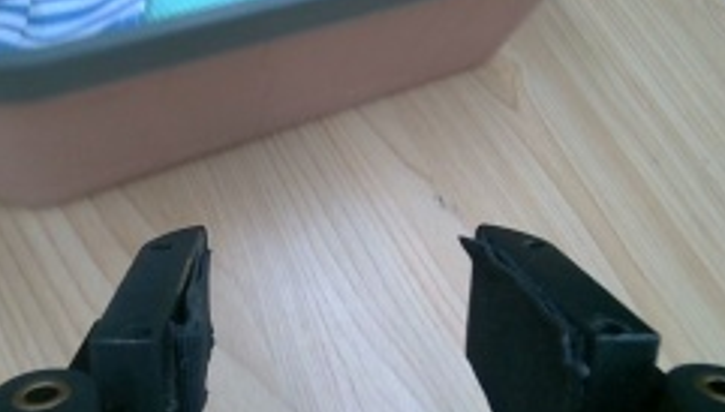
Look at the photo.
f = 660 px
**Could you check if point (681, 320) is closer to the camera than 10cm?**
no

**If I'm looking through this camera, how far away is point (527, 293)? Round it.**
8cm

**How far off is point (197, 61) from whoever took this picture? Round it.**
18cm

**Identify whichever of point (266, 380) and point (227, 49) lies farther from the camera.**
point (266, 380)

**please estimate depth for point (314, 317)
Round it.**
23cm

**How much distance separates the camera from point (389, 290)? Round it.**
25cm

**I want to know how far point (681, 320) is from point (314, 317). Round it.**
16cm

